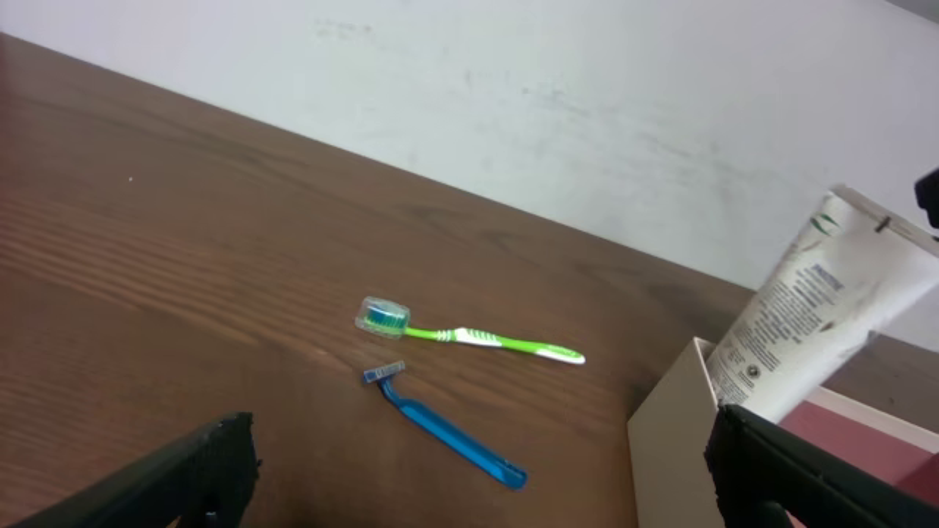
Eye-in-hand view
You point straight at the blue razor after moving 1.3cm right and 15.9cm down.
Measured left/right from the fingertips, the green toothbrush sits 6.5cm left.
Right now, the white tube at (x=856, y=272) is 23.5cm from the gripper tips.
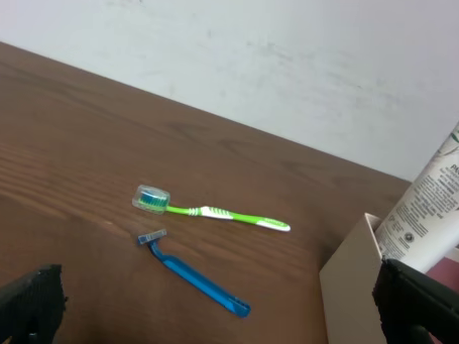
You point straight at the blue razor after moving 1.4cm right and 15.9cm down.
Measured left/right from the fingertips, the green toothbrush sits 6.4cm left.
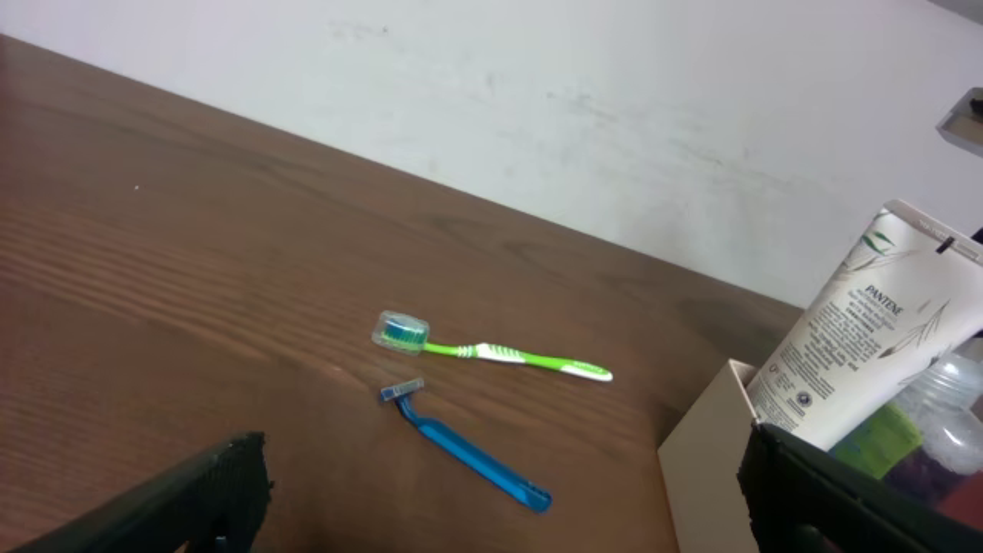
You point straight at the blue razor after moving 1.4cm right and 15.8cm down.
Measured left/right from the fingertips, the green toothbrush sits 6.4cm left.
